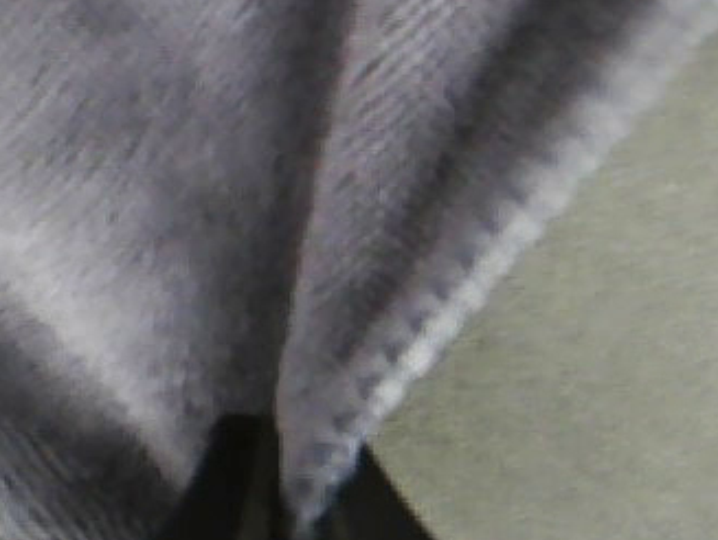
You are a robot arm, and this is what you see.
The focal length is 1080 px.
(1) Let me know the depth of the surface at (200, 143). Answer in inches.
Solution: That's 4.9 inches.
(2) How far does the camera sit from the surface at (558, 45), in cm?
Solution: 13.0 centimeters, roughly.
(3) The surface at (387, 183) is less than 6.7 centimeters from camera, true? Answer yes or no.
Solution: No.
